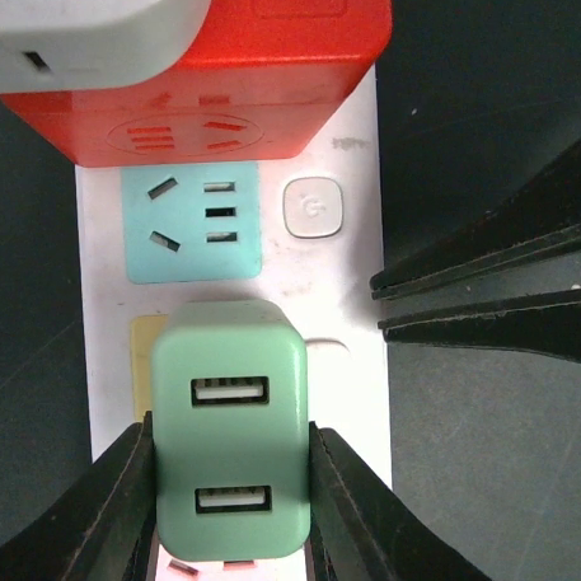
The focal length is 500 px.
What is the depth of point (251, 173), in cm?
12.5
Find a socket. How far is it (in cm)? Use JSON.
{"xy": [191, 218], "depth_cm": 12.4}
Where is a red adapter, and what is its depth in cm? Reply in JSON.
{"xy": [289, 40], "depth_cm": 6.7}
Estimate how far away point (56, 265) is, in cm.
15.2
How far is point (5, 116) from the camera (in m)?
0.15
